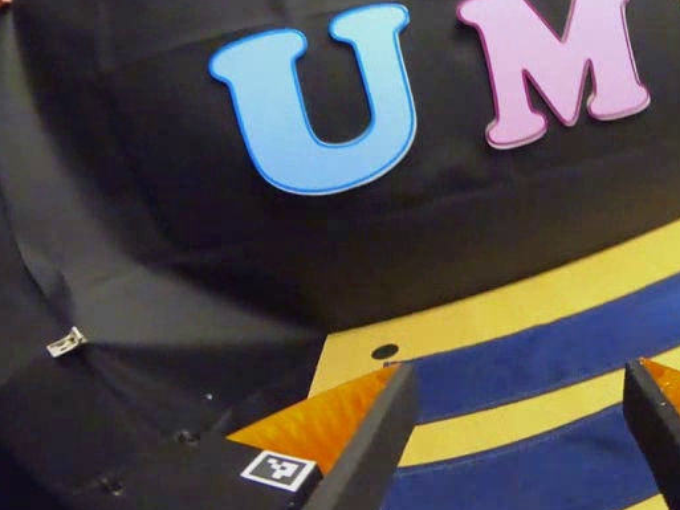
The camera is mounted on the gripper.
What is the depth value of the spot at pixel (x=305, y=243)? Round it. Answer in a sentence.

The z-distance from the camera to the spot at pixel (x=305, y=243) is 65 centimeters.

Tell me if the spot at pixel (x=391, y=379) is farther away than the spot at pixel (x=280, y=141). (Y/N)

N

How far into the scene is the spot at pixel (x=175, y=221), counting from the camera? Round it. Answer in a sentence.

The camera's distance to the spot at pixel (x=175, y=221) comes out to 64 centimeters.

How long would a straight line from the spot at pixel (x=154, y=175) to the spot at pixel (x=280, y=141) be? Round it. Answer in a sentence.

The Euclidean distance from the spot at pixel (x=154, y=175) to the spot at pixel (x=280, y=141) measures 22 centimeters.

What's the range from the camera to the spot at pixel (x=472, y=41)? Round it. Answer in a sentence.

From the viewpoint of this photo, the spot at pixel (x=472, y=41) is 52 centimeters away.

